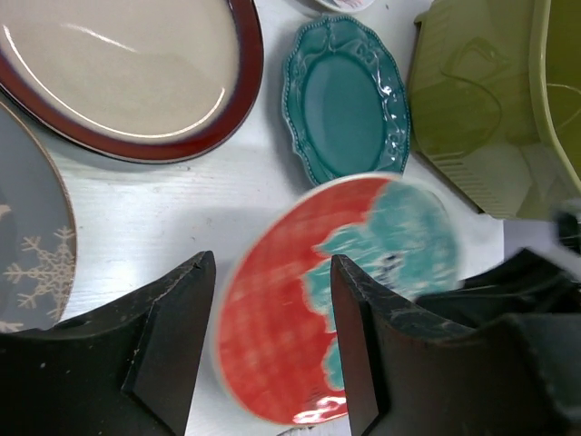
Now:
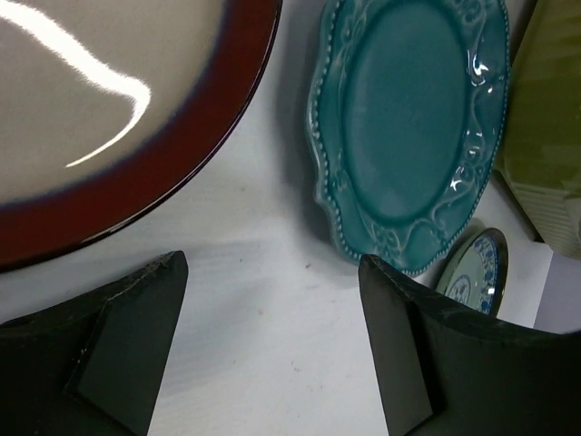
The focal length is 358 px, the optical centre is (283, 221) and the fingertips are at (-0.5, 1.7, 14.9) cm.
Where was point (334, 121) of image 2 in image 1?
[297, 114]
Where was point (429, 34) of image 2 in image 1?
[346, 71]
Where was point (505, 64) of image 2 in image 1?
[399, 83]
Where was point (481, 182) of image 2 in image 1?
[403, 154]
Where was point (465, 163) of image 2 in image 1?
[389, 143]
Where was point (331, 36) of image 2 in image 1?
[288, 73]
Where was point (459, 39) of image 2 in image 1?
[366, 72]
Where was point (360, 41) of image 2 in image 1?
[305, 76]
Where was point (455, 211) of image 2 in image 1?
[388, 172]
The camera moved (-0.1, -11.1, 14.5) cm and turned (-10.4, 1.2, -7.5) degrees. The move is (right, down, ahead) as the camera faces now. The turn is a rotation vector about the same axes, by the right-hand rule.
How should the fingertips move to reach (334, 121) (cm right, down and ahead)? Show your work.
In image 1: (297, 114)
Lens distortion: small
With the camera's turn undone = (297, 114) rotated by (10.4, -1.2, 7.5) degrees = (310, 41)
Parallax in y = 41 - 121 = -80 px
Pixels from centre = 41 - 221 = -180 px
Depth = (focal length · move down - pixels from centre · move ahead) / parallax = (358 · (-11.1) - (-180) · 14.5) / (-80) = (-3973.8 - (-2610)) / (-80) = -1363.8 / (-80) = 17.0 cm
Right of the camera = (x - centre x) · depth / focal length = (334 - 283) · 17.0 / 358 = 2.4 cm
Down from the camera = (y - centre y) · depth / focal length = (121 - 221) · 17.0 / 358 = -4.7 cm
Offset = (right, down, depth) - fingertips = (2.4, -4.7, 17.0) - (-0.5, 1.7, 14.9) = (2.9, -6.4, 2.1) cm
Between the fingers? no
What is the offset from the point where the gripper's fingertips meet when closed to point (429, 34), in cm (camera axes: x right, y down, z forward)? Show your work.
In image 1: (346, 71)
Lens distortion: small
With the camera's turn undone = (346, 71) rotated by (10.4, -1.2, 7.5) degrees = (369, -1)
Parallax in x = 369 - 429 = -60 px
Pixels from centre = 369 - 283 = 86 px
Depth = (focal length · move right - pixels from centre · move ahead) / parallax = (358 · (-0.1) - 86 · 14.5) / (-60) = (-35.8 - 1247) / (-60) = -1282.8 / (-60) = 21.4 cm
Right of the camera ≈ 8.9 cm
Down from the camera ≈ -11.3 cm
Offset = (right, down, depth) - fingertips = (8.9, -11.3, 21.4) - (-0.5, 1.7, 14.9) = (9.4, -13.0, 6.5) cm
Between the fingers? no
